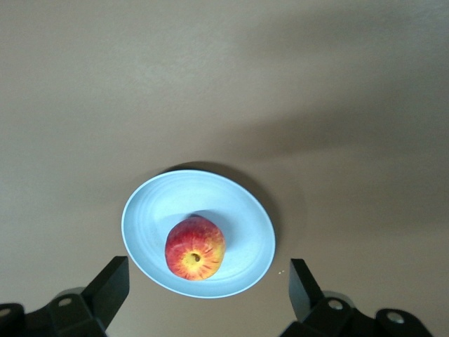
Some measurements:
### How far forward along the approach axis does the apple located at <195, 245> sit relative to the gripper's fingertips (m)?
0.135 m

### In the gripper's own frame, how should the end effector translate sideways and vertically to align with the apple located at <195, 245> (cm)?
2.5 cm to the left / 3.2 cm down

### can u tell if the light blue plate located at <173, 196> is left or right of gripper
left

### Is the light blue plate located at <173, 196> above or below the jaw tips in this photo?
above

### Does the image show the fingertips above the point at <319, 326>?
yes

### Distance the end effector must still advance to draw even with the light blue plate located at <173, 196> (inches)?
7.4 in

